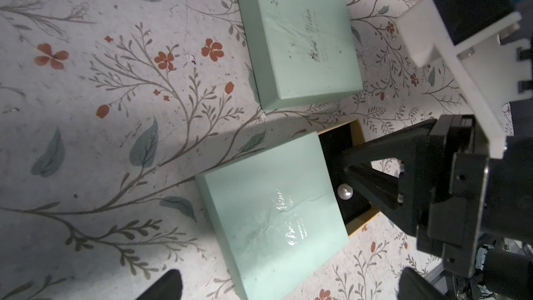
Relative to the camera, the mint jewelry box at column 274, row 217 sits at a depth of 0.150 m.
The side-to-side move that centers the gripper on the mint jewelry box is 0.009 m to the left.
